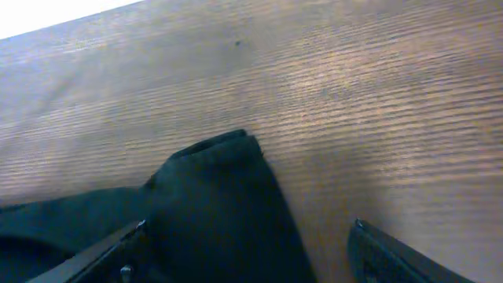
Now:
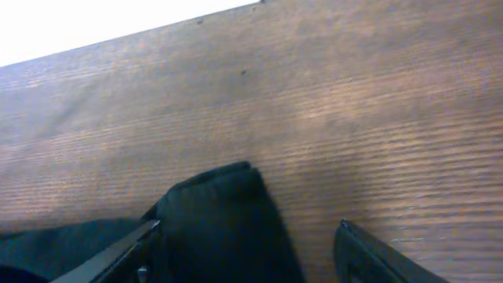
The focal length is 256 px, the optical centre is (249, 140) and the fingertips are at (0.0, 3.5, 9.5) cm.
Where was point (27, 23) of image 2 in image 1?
out of view
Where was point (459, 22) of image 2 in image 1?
out of view
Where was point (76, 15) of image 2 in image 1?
out of view
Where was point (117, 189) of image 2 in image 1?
[116, 161]
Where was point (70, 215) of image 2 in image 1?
[71, 187]
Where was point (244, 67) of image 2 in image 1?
[238, 37]
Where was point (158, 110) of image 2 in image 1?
[153, 83]
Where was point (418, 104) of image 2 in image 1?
[410, 70]
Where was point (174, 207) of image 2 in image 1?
[172, 177]
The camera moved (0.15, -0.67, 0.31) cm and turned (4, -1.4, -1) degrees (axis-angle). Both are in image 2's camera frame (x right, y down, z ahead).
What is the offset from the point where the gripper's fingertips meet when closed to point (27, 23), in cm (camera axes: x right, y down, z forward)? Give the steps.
Same point in image 1: out of view, so can't triangulate
Estimated depth ≈ 19.8 cm
Right of the camera ≈ -17.4 cm
Down from the camera ≈ -9.2 cm
From the fingertips = (right, down, depth) - fingertips = (-17.4, -9.2, 19.8) - (0.0, 3.5, 9.5) = (-17.4, -12.7, 10.3) cm
Between the fingers? no
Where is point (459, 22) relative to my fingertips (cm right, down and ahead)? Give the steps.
Same point in image 1: out of view, so can't triangulate
Estimated depth ≈ 12.8 cm
Right of the camera = (x - centre x) × depth / focal length = (459 - 249) × 12.8 / 256 = 10.5 cm
Down from the camera = (y - centre y) × depth / focal length = (22 - 140) × 12.8 / 256 = -5.9 cm
From the fingertips = (right, down, depth) - fingertips = (10.5, -5.9, 12.8) - (0.0, 3.5, 9.5) = (10.5, -9.4, 3.3) cm
Between the fingers? no
